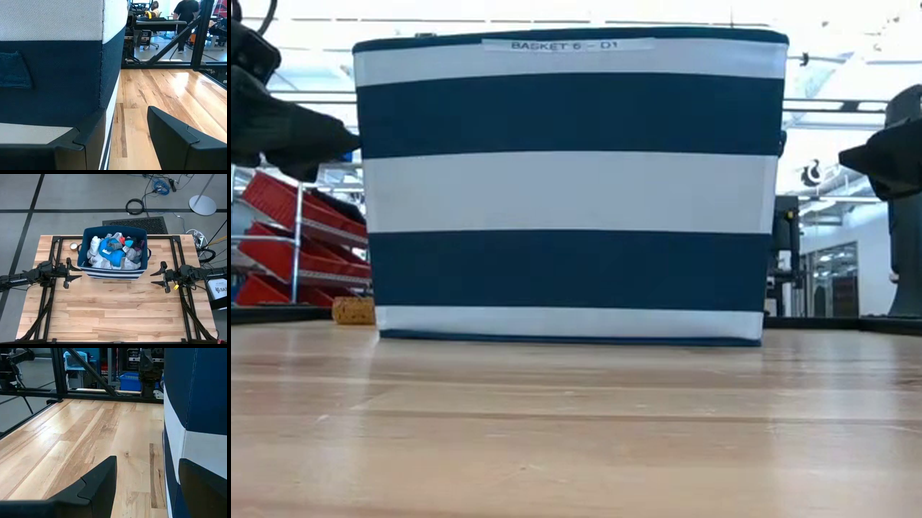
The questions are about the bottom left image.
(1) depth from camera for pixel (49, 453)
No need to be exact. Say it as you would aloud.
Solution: Forty centimetres
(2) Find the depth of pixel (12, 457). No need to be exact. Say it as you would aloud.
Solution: Thirty-nine centimetres
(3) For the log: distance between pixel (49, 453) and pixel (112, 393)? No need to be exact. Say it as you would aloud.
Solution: Forty-three centimetres
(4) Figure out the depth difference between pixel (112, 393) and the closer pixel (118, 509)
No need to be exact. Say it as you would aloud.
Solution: Forty-nine centimetres
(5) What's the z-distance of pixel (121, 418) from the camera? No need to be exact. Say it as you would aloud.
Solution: Fifty-eight centimetres
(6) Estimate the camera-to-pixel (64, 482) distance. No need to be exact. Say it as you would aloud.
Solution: Thirty-two centimetres
